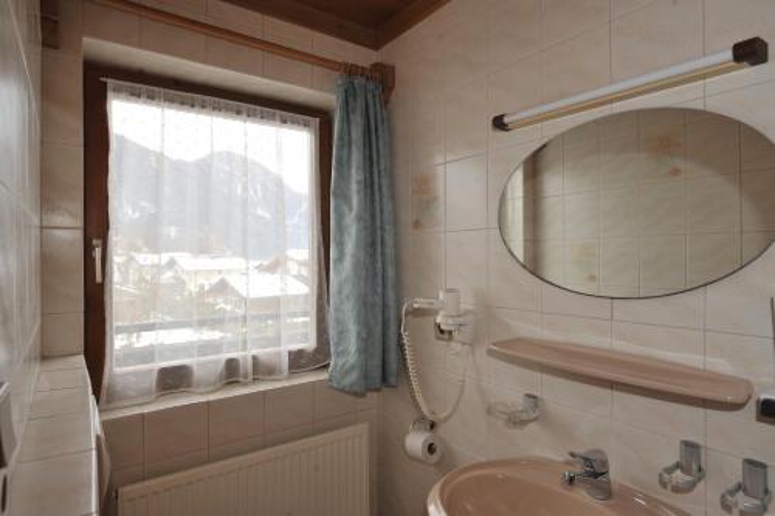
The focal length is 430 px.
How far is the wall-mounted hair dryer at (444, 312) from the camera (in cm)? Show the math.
Edges: (401, 316), (474, 316)
True span ≈ 26.0 cm
Apparent span = 474 - 401 = 73 px
Distance from the camera = focal length × true span / apparent span = 430 × 26.0 / 73 = 153.2 cm
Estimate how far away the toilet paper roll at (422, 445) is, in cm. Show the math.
Edges: (404, 447), (441, 447)
True span ≈ 14.1 cm
Apparent span = 441 - 404 = 37 px
Distance from the camera = focal length × true span / apparent span = 430 × 14.1 / 37 = 163.9 cm
